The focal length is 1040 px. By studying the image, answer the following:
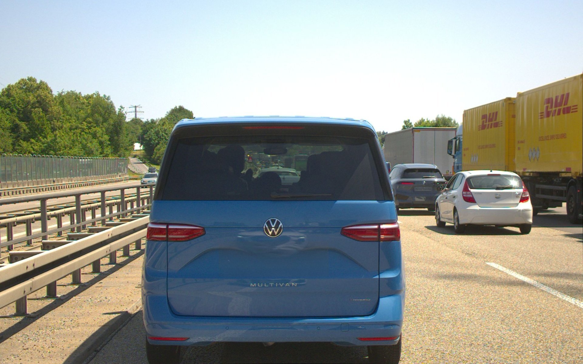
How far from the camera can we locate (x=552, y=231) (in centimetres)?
2541

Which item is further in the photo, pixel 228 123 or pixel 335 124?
pixel 228 123

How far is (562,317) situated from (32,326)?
5271 mm

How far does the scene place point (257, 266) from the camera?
7.04 meters

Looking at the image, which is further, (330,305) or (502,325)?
(502,325)

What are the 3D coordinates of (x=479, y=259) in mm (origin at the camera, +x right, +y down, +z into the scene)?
(3180, 1356, 17475)

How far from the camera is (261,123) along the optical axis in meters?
7.49

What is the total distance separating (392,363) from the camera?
7524 mm

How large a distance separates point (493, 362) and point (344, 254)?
189 centimetres

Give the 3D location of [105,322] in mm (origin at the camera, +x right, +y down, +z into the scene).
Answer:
(-1718, 1339, 9733)

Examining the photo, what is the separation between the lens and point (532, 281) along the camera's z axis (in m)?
14.1

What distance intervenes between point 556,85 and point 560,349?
23.0m

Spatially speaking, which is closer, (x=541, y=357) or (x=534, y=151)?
(x=541, y=357)

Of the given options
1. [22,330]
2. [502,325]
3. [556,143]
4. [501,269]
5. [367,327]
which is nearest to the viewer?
[367,327]

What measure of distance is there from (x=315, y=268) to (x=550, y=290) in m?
6.78

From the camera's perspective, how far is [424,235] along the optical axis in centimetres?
2322

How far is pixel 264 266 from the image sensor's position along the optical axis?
23.1ft

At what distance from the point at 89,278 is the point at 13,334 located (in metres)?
3.60

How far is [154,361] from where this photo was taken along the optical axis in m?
7.07

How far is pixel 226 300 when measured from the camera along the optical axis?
276 inches

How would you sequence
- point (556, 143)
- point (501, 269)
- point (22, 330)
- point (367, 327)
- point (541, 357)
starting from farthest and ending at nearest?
point (556, 143), point (501, 269), point (22, 330), point (541, 357), point (367, 327)

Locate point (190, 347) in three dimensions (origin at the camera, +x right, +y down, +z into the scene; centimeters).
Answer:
(-67, 113, 703)

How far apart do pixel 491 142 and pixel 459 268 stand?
24.9 metres
